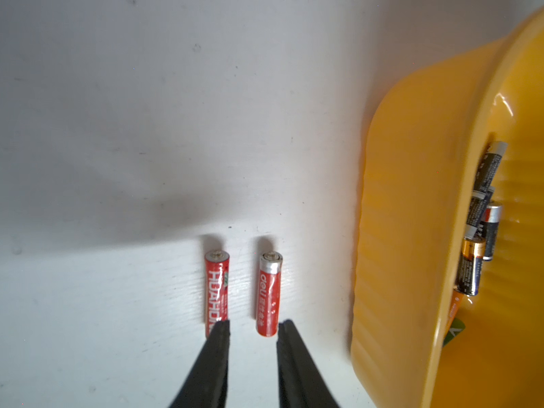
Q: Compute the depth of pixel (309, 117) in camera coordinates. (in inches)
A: 5.1 inches
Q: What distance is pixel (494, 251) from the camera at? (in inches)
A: 8.4 inches
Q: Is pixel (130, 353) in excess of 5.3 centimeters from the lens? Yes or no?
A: yes
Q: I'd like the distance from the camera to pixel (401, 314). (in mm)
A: 124 millimeters
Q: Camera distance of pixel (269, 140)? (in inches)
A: 4.8 inches
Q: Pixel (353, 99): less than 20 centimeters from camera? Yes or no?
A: yes
